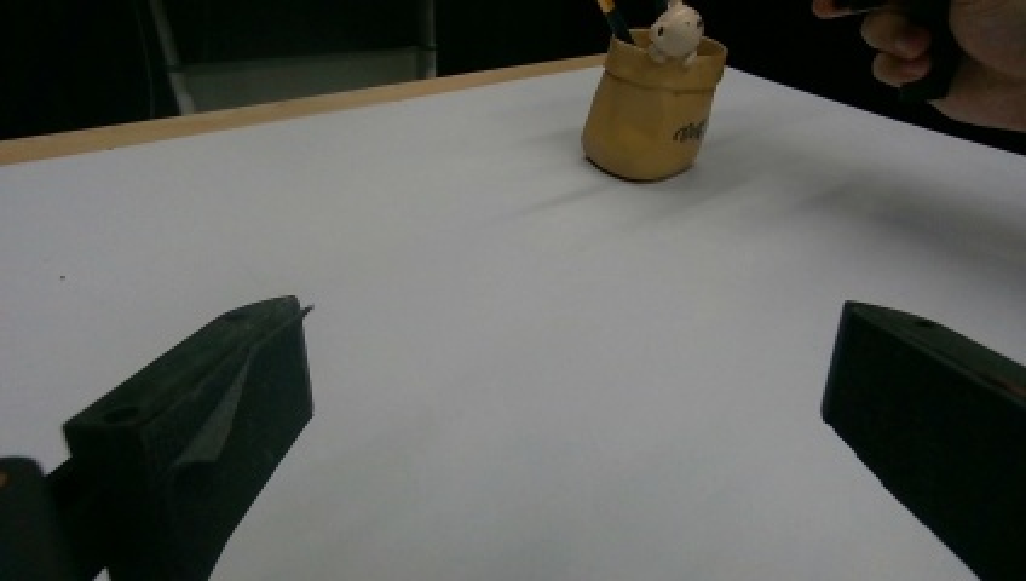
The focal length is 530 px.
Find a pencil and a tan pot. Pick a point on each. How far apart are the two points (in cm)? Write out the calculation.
Pencil: at (625, 30), depth: about 31.2 cm
Tan pot: at (647, 124), depth: about 31.9 cm
Gap across the image: about 5.6 cm
Depth gap = 31.9 - 31.2 = 0.7 cm
Distance = sqrt(gap across the image^2 + depth gap^2) = sqrt(5.6^2 + 0.7^2) = 5.6 cm
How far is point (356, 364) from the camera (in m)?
0.201
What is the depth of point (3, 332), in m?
0.199
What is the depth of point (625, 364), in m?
0.213
